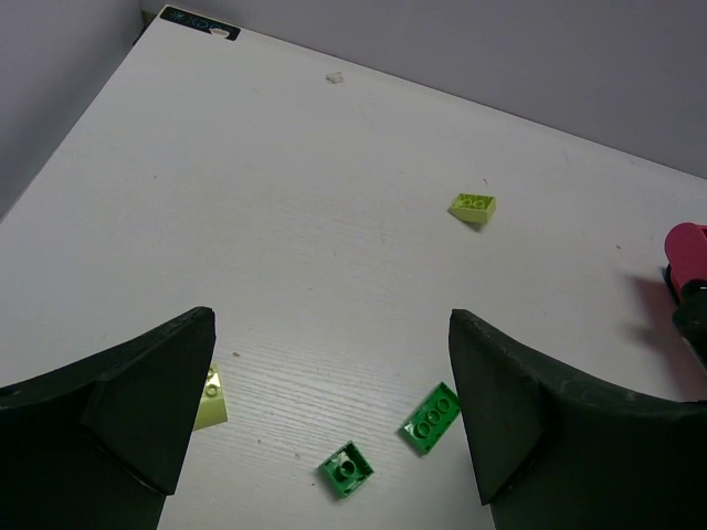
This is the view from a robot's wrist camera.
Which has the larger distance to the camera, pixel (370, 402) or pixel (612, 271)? Pixel (612, 271).
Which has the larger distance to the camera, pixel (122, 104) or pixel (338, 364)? Pixel (122, 104).
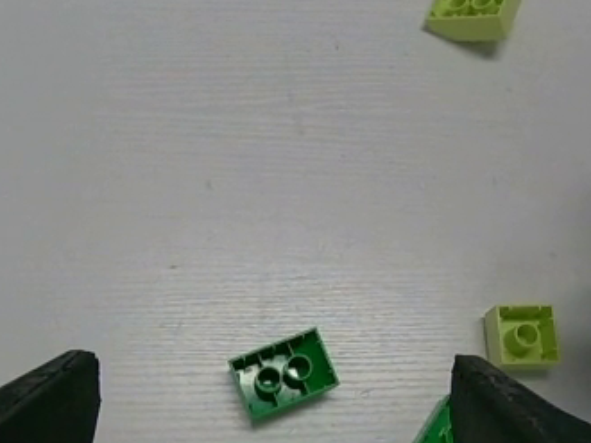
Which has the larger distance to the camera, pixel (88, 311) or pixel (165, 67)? Pixel (165, 67).
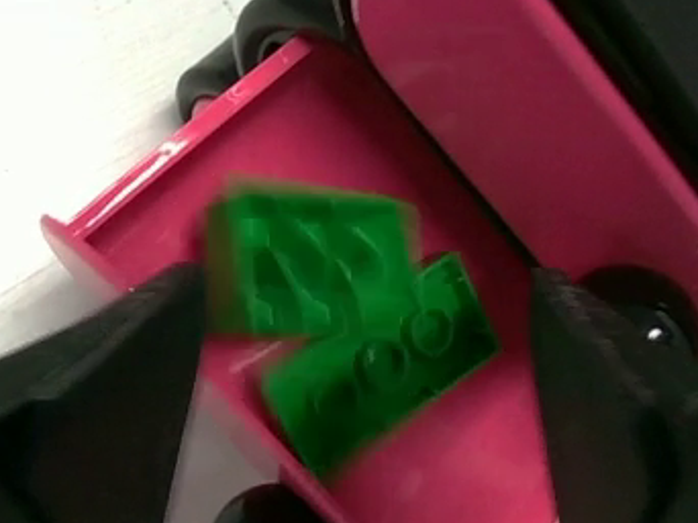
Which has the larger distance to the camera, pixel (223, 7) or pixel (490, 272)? Pixel (223, 7).
